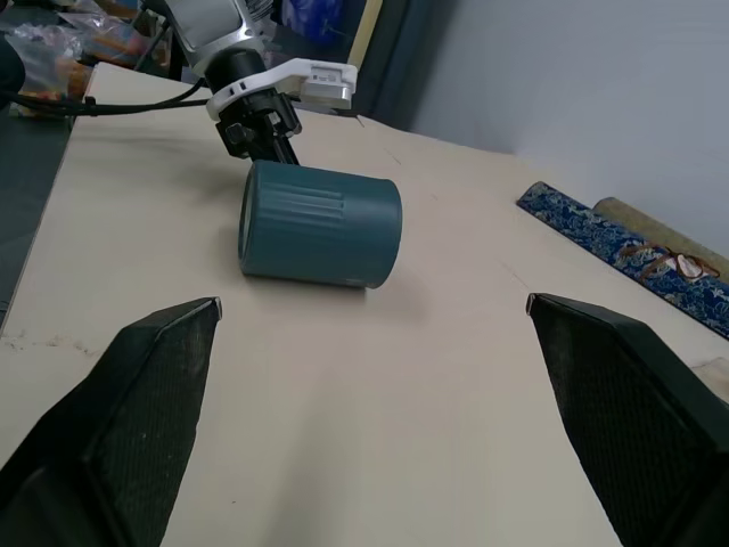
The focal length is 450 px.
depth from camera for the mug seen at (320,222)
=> 27.4 cm
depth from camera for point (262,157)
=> 34.8 cm
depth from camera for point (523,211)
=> 67.5 cm
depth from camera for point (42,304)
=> 22.9 cm
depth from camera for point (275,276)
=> 29.3 cm
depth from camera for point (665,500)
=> 6.1 cm
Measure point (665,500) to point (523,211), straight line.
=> 65.9 cm
